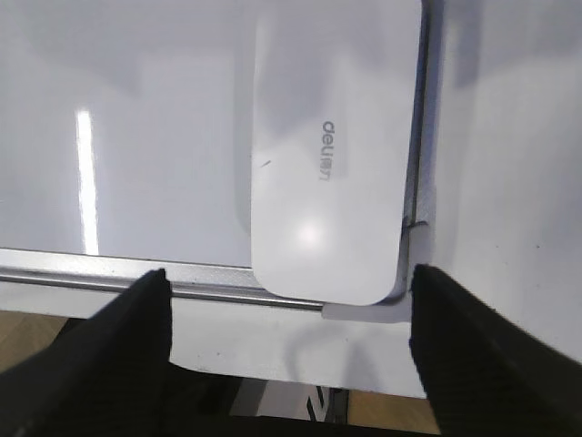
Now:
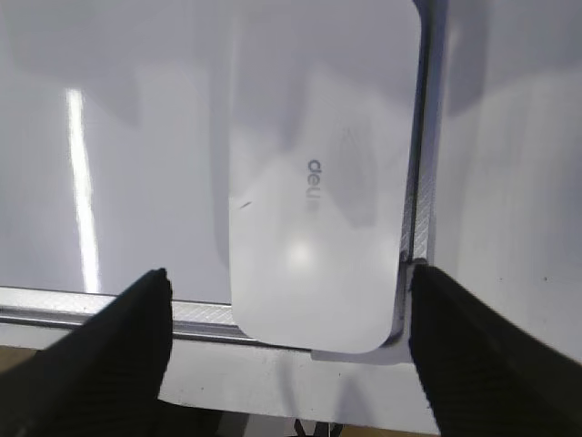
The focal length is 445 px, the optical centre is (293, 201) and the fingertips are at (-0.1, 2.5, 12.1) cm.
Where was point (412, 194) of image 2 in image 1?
[414, 162]
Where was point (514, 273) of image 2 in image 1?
[509, 239]
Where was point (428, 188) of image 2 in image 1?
[430, 156]
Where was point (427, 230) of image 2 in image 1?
[429, 195]
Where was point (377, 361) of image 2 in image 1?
[382, 320]
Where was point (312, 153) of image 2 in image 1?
[326, 116]
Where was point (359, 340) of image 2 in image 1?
[366, 290]
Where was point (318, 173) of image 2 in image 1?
[332, 133]
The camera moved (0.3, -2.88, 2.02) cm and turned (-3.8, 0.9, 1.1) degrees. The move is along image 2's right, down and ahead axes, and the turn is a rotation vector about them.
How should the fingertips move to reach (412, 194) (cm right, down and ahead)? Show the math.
Match in image 1: (414, 162)
Lens distortion: small
With the camera's turn undone = (414, 162) rotated by (3.8, -0.9, -1.1) degrees = (406, 130)
Parallax in y = 130 - 194 = -64 px
Pixels from centre = 130 - 201 = -71 px
Depth = (focal length × move down - pixels from centre × move ahead) / parallax = (445 × (-2.88) - (-71) × 2.02) / (-64) = (-1281.6 - (-143.42)) / (-64) = -1138.18 / (-64) = 17.8 cm
Right of the camera = (x - centre x) × depth / focal length = (412 - 293) × 17.8 / 445 = 4.8 cm
Down from the camera = (y - centre y) × depth / focal length = (194 - 201) × 17.8 / 445 = -0.3 cm
From the fingertips = (right, down, depth) - fingertips = (4.8, -0.3, 17.8) - (-0.1, 2.5, 12.1) = (4.9, -2.8, 5.7) cm
Between the fingers? no
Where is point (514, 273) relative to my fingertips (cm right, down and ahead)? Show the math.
Match in image 1: (509, 239)
Lens distortion: small
With the camera's turn undone = (509, 239) rotated by (3.8, -0.9, -1.1) degrees = (500, 205)
Parallax in y = 205 - 273 = -68 px
Pixels from centre = 205 - 201 = 4 px
Depth = (focal length × move down - pixels from centre × move ahead) / parallax = (445 × (-2.88) - 4 × 2.02) / (-68) = (-1281.6 - 8.08) / (-68) = -1289.68 / (-68) = 19.0 cm
Right of the camera ≈ 9.3 cm
Down from the camera ≈ 3.0 cm
From the fingertips = (right, down, depth) - fingertips = (9.3, 3.0, 19.0) - (-0.1, 2.5, 12.1) = (9.4, 0.5, 6.9) cm
Between the fingers? no
